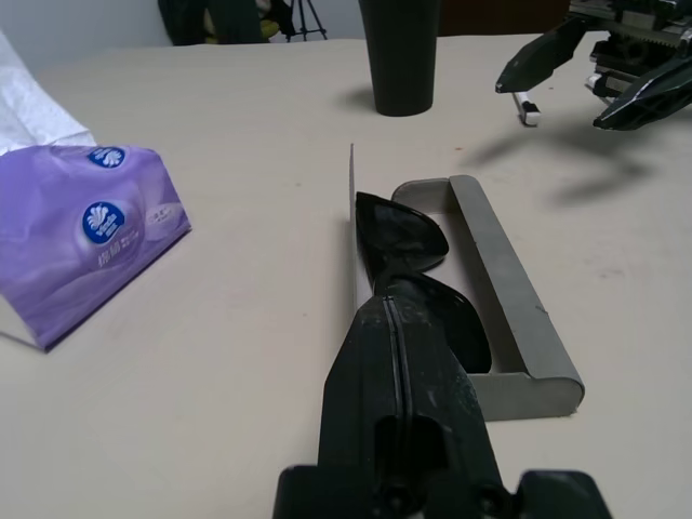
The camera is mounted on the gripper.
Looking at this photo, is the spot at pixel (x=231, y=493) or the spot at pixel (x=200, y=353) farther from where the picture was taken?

The spot at pixel (x=200, y=353).

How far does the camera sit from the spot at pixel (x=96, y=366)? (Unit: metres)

0.209 metres.

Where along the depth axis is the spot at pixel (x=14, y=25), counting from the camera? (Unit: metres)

1.114 metres.

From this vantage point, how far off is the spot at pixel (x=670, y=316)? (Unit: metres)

0.191 metres.

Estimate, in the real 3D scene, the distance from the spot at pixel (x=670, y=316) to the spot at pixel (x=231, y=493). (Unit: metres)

0.201 metres.

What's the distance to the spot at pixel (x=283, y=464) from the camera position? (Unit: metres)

0.159 metres.

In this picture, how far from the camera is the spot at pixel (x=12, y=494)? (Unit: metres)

0.162 metres.

